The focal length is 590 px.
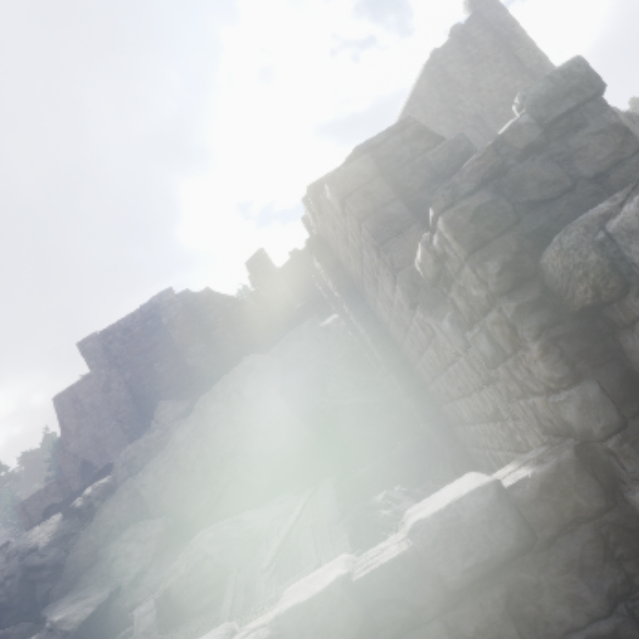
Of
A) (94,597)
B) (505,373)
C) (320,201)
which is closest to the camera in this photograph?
(505,373)

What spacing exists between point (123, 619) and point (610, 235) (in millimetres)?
22244

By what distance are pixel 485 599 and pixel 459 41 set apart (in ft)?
121

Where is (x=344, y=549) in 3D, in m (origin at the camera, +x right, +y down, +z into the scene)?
(0.44, 4.49, 11.37)

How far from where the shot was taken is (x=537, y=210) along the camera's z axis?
3.85 metres

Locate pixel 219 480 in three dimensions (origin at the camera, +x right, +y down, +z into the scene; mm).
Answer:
(-4154, 6573, 23577)

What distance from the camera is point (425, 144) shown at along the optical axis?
352 inches

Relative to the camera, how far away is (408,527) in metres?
3.97

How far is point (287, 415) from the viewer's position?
23.5 metres

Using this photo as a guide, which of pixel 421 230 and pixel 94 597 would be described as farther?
pixel 94 597

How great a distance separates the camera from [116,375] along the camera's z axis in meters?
30.4

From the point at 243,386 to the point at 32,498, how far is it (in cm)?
3140

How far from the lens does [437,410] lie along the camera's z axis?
1275cm

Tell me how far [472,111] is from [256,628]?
1352 inches

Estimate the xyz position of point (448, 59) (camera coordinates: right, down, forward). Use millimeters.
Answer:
(7310, -14951, 34953)

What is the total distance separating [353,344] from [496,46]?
23194 mm

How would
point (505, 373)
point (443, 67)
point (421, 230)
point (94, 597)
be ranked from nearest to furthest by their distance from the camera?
point (505, 373) < point (421, 230) < point (94, 597) < point (443, 67)

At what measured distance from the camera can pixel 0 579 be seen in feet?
90.4

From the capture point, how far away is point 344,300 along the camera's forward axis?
44.0 ft

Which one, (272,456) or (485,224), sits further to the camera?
(272,456)

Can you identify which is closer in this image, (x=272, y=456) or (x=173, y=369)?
(x=272, y=456)

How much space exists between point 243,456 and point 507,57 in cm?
2718

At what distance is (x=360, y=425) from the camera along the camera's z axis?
70.9 ft
